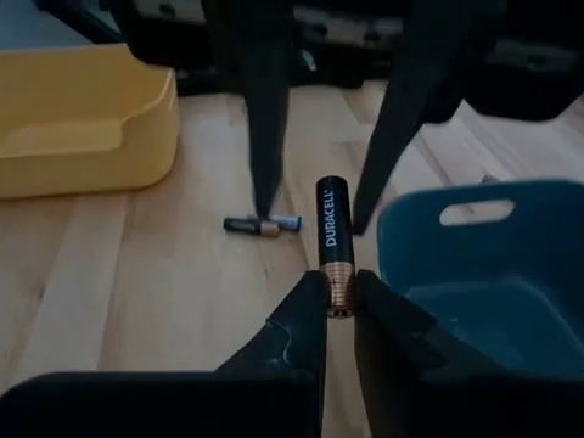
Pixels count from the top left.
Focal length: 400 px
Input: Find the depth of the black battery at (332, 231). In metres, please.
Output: 0.114
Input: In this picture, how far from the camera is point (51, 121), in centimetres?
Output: 41.7
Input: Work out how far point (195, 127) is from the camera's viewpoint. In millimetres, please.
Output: 428
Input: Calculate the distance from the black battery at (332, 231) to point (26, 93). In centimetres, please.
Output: 41.5
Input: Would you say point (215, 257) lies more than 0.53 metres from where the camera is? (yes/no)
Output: no
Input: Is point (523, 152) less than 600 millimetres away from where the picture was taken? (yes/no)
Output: yes
